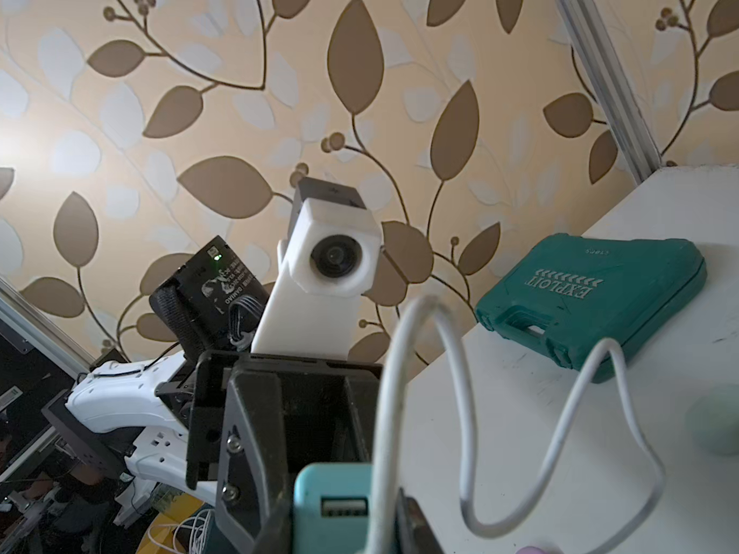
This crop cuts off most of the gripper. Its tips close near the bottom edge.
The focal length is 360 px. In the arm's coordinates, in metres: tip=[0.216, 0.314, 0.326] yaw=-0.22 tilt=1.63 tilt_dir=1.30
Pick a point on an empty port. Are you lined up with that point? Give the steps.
Empty port: pixel (343, 505)
Spot straight below the gripper: (341, 523)
Error right in the image ~ 0.007 m
Error up in the image ~ -0.003 m
Image right, in the arm's axes = (cos(yaw), sin(yaw)) = (cos(-0.22), sin(-0.22)) = (0.976, -0.218)
Image up, in the arm's axes = (-sin(yaw), cos(yaw)) = (0.218, 0.976)
Move = error right * image right + error up * image up = 0.007 * (0.976, -0.218) + (-0.003) * (0.218, 0.976) = (0.006, -0.004) m
Goal = tip + move = (0.216, 0.314) + (0.006, -0.004) = (0.222, 0.310) m
Length of the move = sqrt(0.006**2 + (-0.004)**2) = 0.007 m
Lined up (within 0.02 m)? 0.007 < 0.02, so yes
